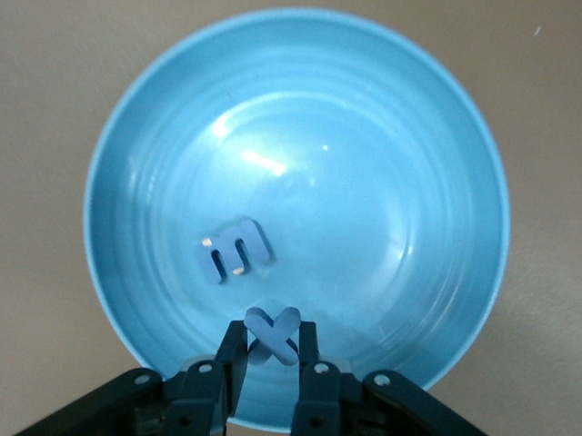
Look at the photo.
What's nearer the camera in this picture, the spot at pixel (210, 358) or the spot at pixel (542, 417)?

The spot at pixel (210, 358).

Give me the range from the camera to the spot at pixel (416, 63).

15.8 centimeters.

What's the range from the camera to the spot at pixel (305, 55)?

16.8 centimeters.

What's the camera's distance to the spot at pixel (292, 280)?

18.6 centimeters.

From this vantage point, how far off is the spot at pixel (141, 322)?

17.9 centimeters.

From where this photo was taken, how far away is the spot at pixel (245, 296)?

18.8 centimeters.

